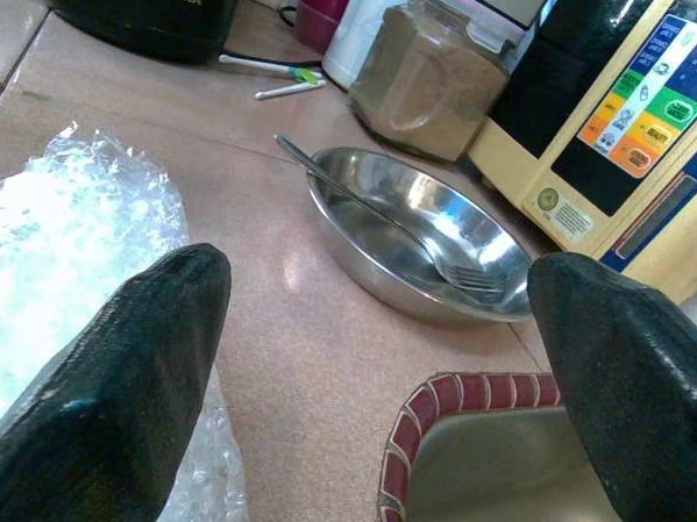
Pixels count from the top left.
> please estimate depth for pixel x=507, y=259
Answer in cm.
30.6
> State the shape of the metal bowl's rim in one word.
Round
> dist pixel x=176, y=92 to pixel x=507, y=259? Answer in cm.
27.1
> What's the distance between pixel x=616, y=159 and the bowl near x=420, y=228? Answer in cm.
15.9
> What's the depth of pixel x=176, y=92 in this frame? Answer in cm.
34.8
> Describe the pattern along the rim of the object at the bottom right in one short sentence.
It has a row of dark red blocks separated by lighter lines.
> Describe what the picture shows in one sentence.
Two dark gripper fingers reach over a tiled counter holding a shiny metal bowl with a fork in it, a clear plastic bag, a jar of brown contents and a cream and black appliance.
